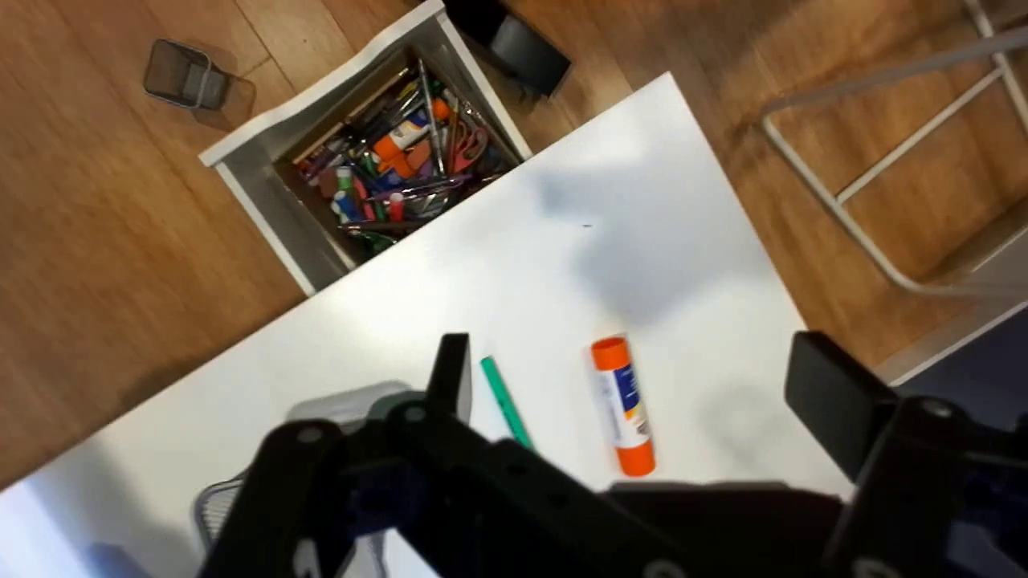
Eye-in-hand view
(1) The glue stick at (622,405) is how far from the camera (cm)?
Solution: 43.0 cm
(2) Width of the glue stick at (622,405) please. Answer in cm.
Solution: 2.9 cm
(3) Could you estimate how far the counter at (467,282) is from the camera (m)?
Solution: 0.445 m
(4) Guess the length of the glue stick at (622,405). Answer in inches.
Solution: 4.2 in
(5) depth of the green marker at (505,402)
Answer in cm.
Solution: 44.9 cm
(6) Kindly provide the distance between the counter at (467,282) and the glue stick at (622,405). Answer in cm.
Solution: 14.7 cm
